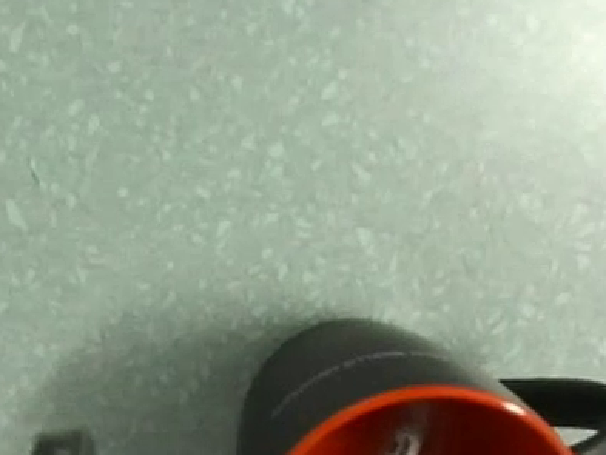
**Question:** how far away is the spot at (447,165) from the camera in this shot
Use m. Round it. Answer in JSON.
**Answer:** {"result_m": 0.36}

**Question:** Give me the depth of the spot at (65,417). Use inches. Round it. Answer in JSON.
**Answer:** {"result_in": 14}

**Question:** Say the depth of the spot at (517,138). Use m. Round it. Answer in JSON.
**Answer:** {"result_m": 0.37}

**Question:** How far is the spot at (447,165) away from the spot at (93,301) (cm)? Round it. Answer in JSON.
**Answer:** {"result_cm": 12}

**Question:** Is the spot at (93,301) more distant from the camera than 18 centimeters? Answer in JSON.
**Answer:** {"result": true}

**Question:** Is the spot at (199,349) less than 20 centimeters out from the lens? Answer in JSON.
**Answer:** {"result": false}

